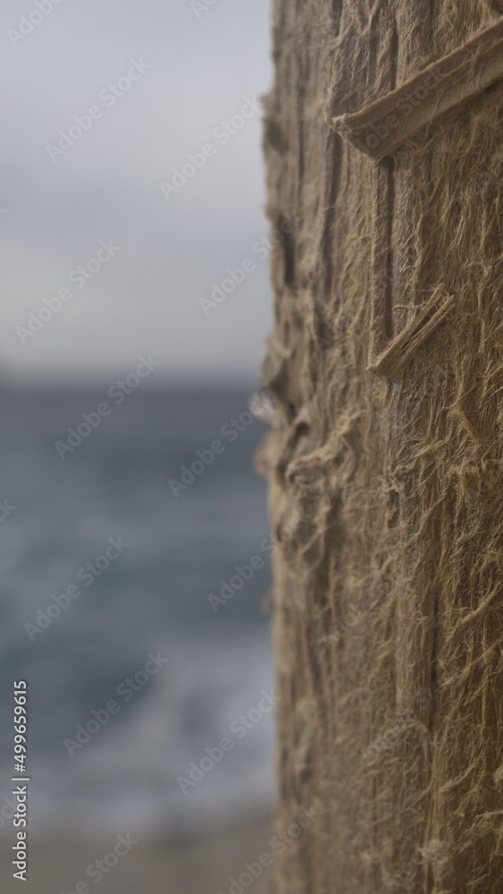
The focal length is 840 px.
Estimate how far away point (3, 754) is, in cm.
22.1
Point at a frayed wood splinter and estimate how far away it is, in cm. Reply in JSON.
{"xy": [414, 335], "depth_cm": 15.1}
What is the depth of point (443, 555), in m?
0.154
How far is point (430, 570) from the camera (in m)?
0.155
